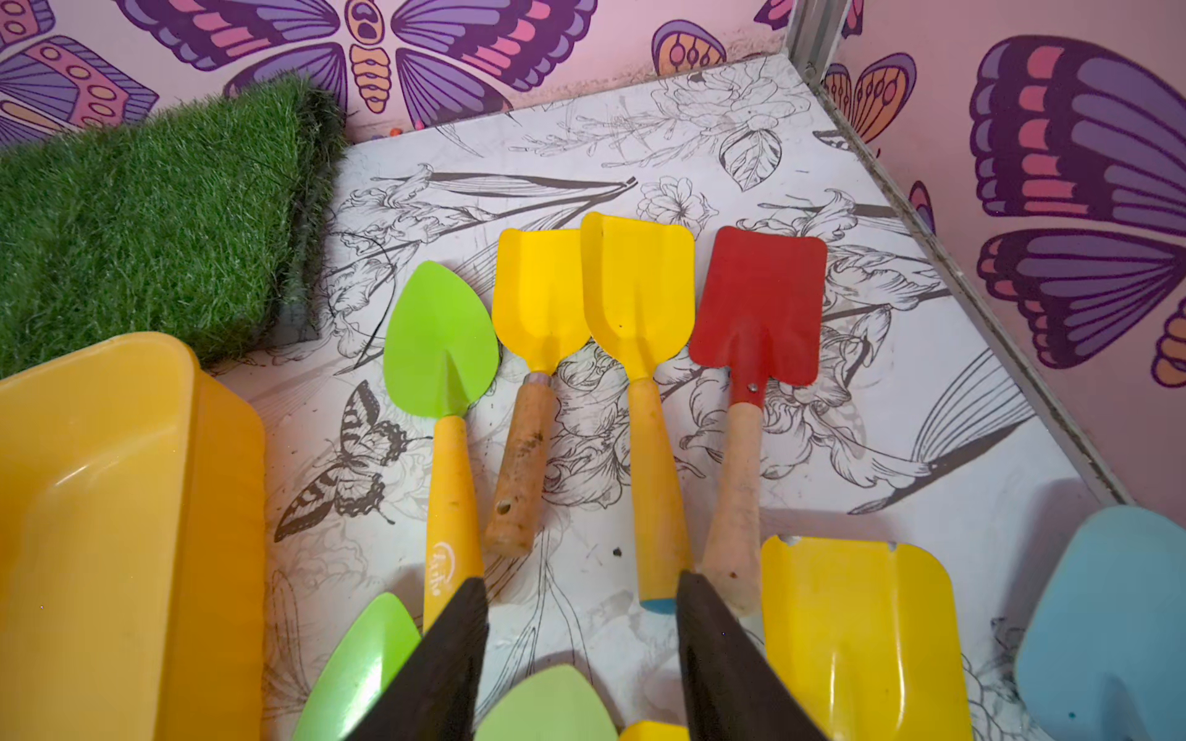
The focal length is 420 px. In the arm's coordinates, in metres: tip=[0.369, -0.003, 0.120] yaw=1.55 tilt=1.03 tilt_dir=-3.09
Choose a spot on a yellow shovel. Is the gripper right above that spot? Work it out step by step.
Yellow shovel: at (636, 255)
Spot straight below the gripper: (612, 623)
Gap right in the image: about 0.020 m
Gap up in the image: about 0.184 m
Image right, in the arm's axes = (cos(yaw), sin(yaw)) = (cos(1.55), sin(1.55)) = (0.021, 1.000)
Image up, in the arm's axes = (-sin(yaw), cos(yaw)) = (-1.000, 0.021)
Move = gap right * image right + gap up * image up = 0.020 * (0.021, 1.000) + 0.184 * (-1.000, 0.021) = (-0.184, 0.024) m
Target = tip + move = (0.369, -0.003) + (-0.184, 0.024) = (0.185, 0.021) m
Distance to move = sqrt((-0.184)^2 + 0.024^2) = 0.186 m
Lined up (within 0.02 m)? 0.186 >= 0.02, so no
